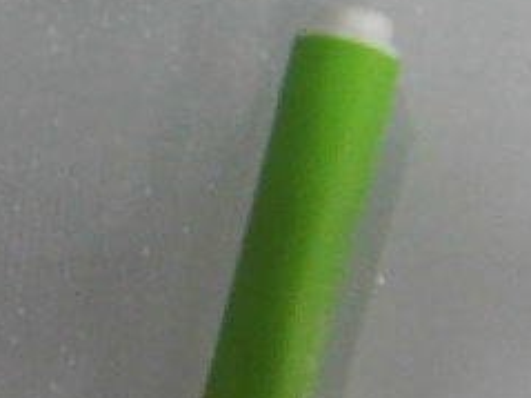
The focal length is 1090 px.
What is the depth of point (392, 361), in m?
0.17
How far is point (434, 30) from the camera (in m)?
0.17
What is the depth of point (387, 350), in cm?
16.5
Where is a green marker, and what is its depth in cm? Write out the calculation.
Pixel: (336, 101)
Edges: (212, 369), (309, 393)
Span in the image = sqrt((309 - 212)^2 + (393 - 369)^2) = 100 px
Real span: about 1.4 cm
Depth = focal length * real span / span in the image = 1090 * 1.4 / 100 = 15.3 cm
